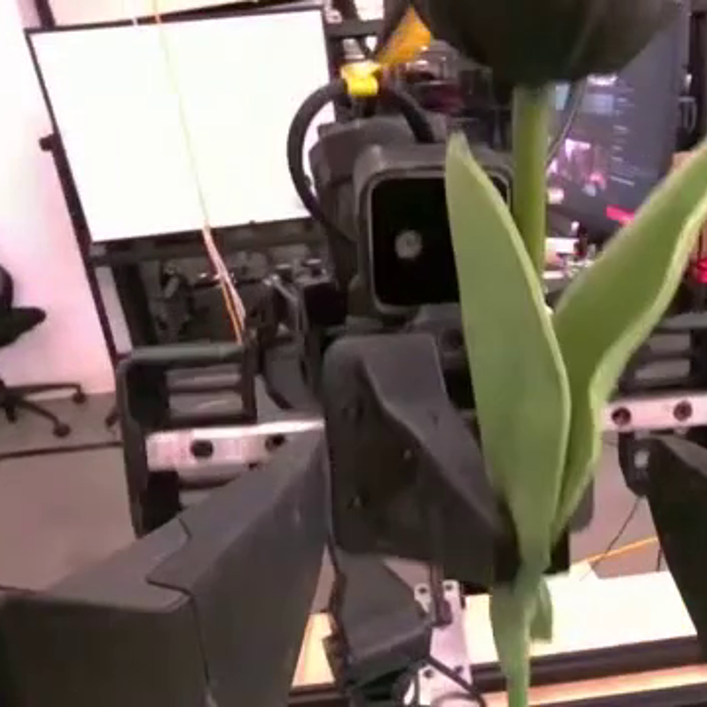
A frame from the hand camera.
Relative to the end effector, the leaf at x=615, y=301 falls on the right.
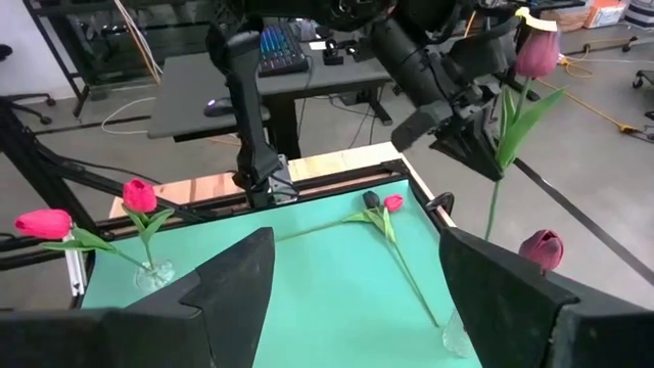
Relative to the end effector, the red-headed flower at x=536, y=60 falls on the right.
